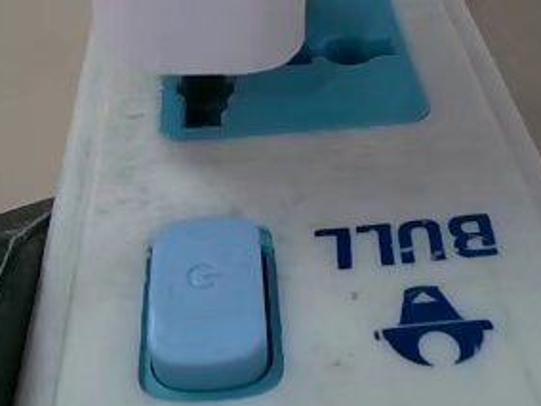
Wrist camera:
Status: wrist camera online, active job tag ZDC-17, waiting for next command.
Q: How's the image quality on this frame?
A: A bit soft and low-res
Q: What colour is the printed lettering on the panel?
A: Dark blue
Q: am i right that the surface at <383, 98> is further from camera than the pale blue switch at pixel <204, 304>
A: Yes
Q: Find the distance between the surface at <519, 199> and the camera.
A: 80 millimetres
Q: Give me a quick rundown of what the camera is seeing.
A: A scuffed whitish panel carries blue inserts and dark blue printing, including upside-down lettering and a logo with a hat shape. A rounded pale part sits in a recess at the lower left. Another smooth, pale object comes in from the top and covers part of a teal insert with dark openings.
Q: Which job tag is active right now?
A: The active job tag is ZDC-17.
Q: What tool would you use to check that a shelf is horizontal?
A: A spirit level
